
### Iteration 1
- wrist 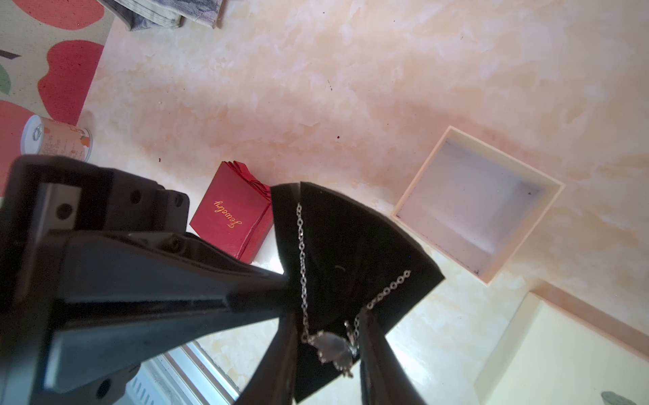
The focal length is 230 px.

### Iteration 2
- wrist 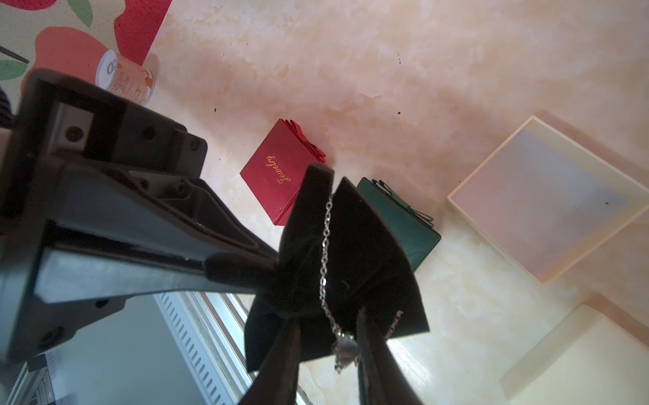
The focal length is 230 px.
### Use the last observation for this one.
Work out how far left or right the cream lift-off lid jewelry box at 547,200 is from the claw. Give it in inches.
right 7.2 in

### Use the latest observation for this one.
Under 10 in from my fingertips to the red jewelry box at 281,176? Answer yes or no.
yes

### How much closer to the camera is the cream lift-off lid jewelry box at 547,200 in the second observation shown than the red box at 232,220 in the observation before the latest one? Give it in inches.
2.4 in

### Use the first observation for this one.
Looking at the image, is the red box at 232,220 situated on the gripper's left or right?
left

